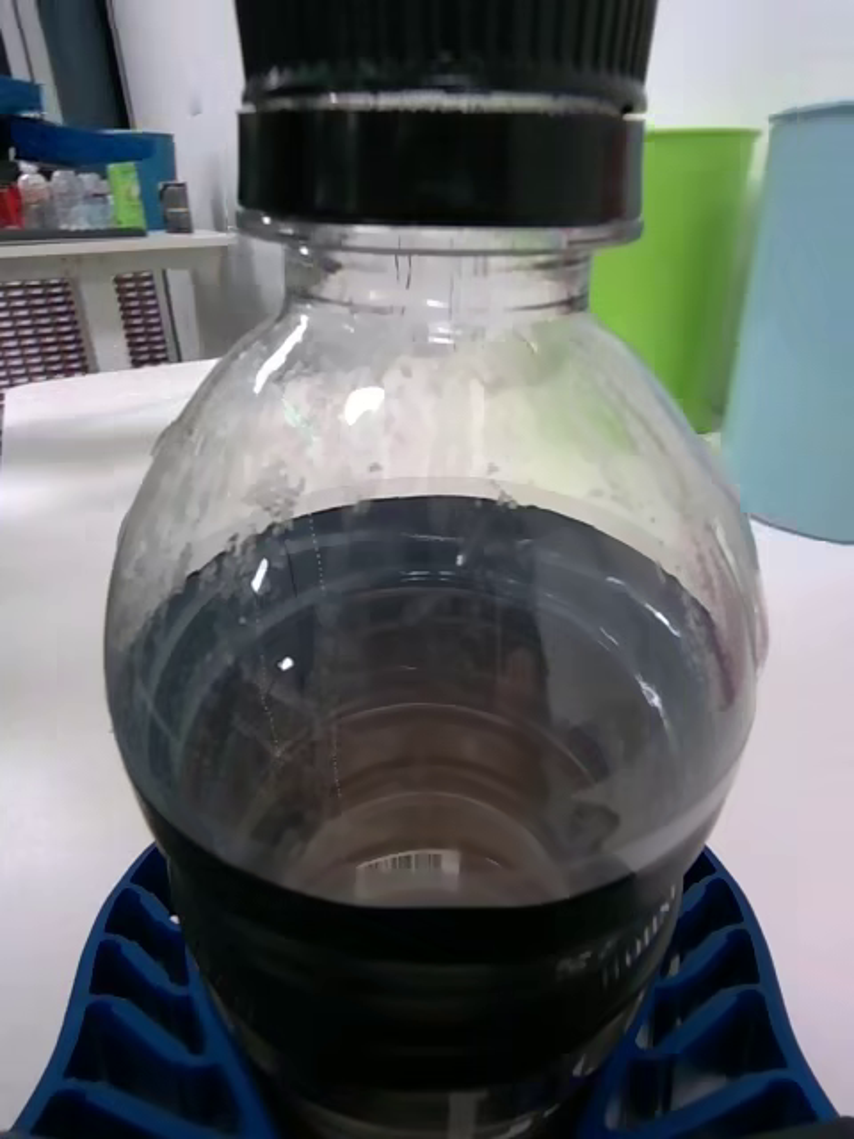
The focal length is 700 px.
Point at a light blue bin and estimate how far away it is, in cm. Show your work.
Position in the image: (790, 417)
Edge pixels: (788, 113), (788, 527)
Span in the image = 527 - 113 = 414 px
True span ≈ 22.5 cm
Depth = focal length * true span / span in the image = 700 * 22.5 / 414 = 38.0 cm
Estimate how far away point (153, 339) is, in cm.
320.9
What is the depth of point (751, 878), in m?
0.21
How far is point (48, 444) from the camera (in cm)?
61.2
